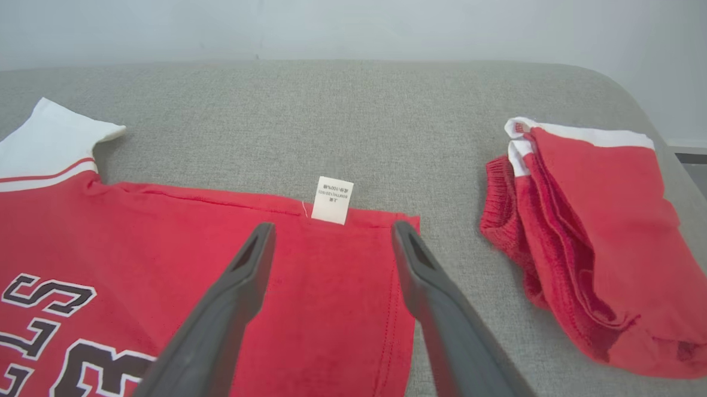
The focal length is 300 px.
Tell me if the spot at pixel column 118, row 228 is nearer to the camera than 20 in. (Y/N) Y.
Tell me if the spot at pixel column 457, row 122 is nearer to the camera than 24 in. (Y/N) Y.
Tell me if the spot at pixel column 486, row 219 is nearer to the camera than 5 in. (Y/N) N.
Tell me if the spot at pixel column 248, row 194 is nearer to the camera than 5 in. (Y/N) N.
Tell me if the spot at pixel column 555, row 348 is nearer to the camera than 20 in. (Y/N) Y.
